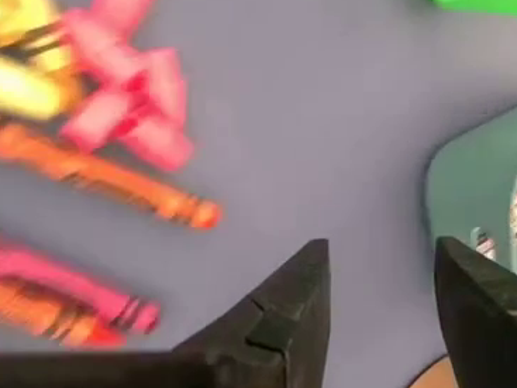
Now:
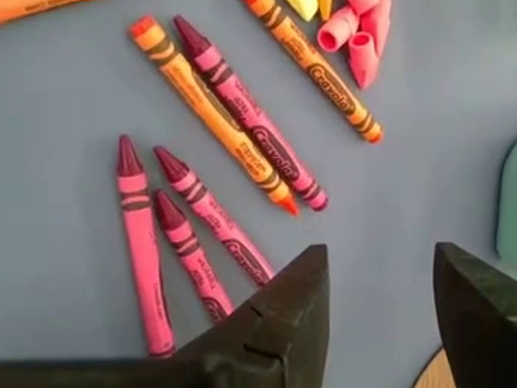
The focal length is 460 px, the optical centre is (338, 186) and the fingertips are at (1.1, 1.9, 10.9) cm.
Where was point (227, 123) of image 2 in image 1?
out of view
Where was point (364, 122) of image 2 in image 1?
[179, 212]
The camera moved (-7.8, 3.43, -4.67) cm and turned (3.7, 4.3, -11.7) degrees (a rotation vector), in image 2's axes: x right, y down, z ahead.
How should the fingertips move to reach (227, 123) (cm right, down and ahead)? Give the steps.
Same point in image 1: out of view, so can't triangulate
Depth by eye ≈ 16.1 cm
Right of the camera = (x - centre x) · depth / focal length = (227 - 338) · 16.1 / 460 = -3.9 cm
Down from the camera = (y - centre y) · depth / focal length = (123 - 186) · 16.1 / 460 = -2.2 cm
Offset = (right, down, depth) - fingertips = (-3.9, -2.2, 16.1) - (1.1, 1.9, 10.9) = (-5.0, -4.1, 5.2) cm
Between the fingers? no
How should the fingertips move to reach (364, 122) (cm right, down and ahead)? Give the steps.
Same point in image 1: (179, 212)
Lens distortion: small
Without the rotation = (179, 212) rotated by (-3.7, -4.3, 11.7) degrees = (134, 205)
Disparity in x = 134 - 364 = -230 px
Pixels from centre = 134 - 338 = -204 px
Depth = (focal length · move right - pixels from centre · move ahead) / disparity = (460 · (-7.8) - (-204) · (-4.67)) / (-230) = (-3588 - 952.68) / (-230) = -4540.68 / (-230) = 19.7 cm
Right of the camera = (x - centre x) · depth / focal length = (364 - 338) · 19.7 / 460 = 1.1 cm
Down from the camera = (y - centre y) · depth / focal length = (122 - 186) · 19.7 / 460 = -2.7 cm
Offset = (right, down, depth) - fingertips = (1.1, -2.7, 19.7) - (1.1, 1.9, 10.9) = (0.0, -4.6, 8.8) cm
Between the fingers? no
